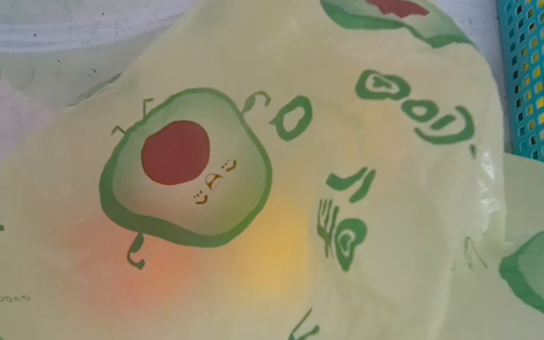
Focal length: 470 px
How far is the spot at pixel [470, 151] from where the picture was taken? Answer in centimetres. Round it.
13 centimetres
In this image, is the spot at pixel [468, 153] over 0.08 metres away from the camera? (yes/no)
Yes
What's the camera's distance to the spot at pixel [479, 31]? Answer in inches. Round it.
16 inches
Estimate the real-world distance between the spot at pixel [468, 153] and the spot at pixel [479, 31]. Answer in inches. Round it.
12 inches
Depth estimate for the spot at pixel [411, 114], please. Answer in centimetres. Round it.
14 centimetres
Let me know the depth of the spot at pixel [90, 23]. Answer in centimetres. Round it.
33 centimetres
